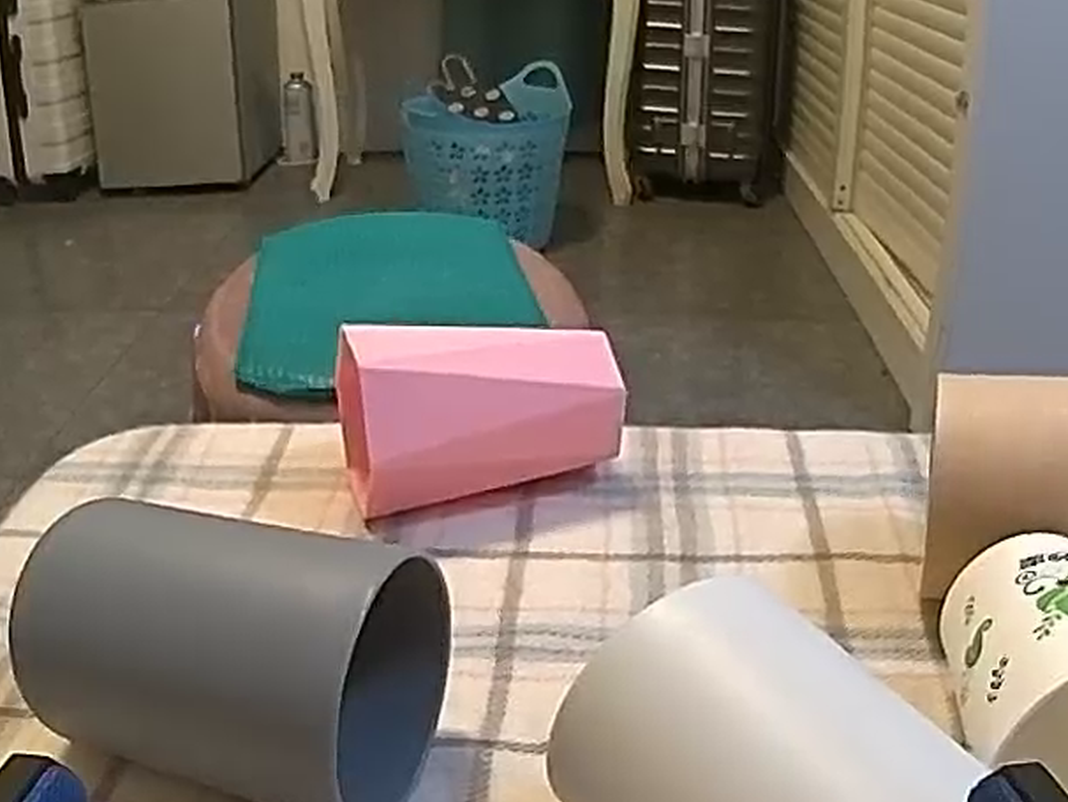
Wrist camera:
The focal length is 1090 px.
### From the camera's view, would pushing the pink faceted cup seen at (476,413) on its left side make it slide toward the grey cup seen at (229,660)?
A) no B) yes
A) no

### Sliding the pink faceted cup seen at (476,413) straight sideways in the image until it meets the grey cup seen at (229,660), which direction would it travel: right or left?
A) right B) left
B) left

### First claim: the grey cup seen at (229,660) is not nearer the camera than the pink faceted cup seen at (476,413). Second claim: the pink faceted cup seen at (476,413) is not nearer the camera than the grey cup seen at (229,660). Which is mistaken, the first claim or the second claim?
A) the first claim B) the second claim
A) the first claim

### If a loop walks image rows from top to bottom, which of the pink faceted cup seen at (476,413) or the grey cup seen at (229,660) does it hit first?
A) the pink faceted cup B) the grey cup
A) the pink faceted cup

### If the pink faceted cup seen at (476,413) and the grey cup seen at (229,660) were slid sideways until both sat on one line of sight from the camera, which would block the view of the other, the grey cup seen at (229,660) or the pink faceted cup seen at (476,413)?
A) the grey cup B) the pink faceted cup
A) the grey cup

